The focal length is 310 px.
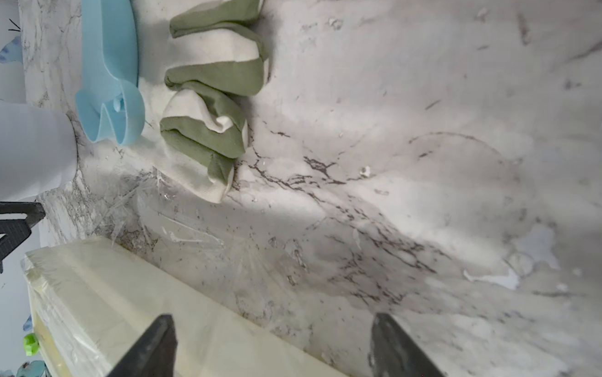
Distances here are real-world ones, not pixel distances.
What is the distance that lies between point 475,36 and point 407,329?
108 mm

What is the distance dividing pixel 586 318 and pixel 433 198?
0.051 metres

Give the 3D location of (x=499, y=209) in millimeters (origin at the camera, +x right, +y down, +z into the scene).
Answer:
(65, 6, 113)

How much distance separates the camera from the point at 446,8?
4.34 inches

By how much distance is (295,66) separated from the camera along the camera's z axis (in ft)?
0.493

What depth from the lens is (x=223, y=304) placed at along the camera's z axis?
0.714 feet

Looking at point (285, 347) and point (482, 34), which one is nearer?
point (482, 34)

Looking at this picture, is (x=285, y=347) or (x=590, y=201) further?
(x=285, y=347)

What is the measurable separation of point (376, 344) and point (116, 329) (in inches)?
6.29

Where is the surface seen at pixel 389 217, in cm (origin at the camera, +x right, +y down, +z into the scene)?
(3.6, 1.1, 13.6)

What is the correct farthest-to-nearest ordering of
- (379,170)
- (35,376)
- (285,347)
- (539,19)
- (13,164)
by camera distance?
(35,376)
(13,164)
(285,347)
(379,170)
(539,19)

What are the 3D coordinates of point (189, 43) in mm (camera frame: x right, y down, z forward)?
(-69, -84, 177)

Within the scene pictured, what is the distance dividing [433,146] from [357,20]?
0.189 ft

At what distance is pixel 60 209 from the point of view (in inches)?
17.96

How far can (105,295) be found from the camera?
21.9 centimetres

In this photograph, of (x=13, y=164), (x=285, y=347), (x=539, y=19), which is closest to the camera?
(x=539, y=19)

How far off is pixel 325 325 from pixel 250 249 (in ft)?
0.192

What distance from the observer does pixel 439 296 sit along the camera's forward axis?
0.130 m

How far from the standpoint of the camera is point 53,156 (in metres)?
0.345

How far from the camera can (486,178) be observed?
0.372ft

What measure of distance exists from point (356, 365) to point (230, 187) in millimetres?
109

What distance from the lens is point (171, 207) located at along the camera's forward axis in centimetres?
24.2

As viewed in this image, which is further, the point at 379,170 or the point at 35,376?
the point at 35,376
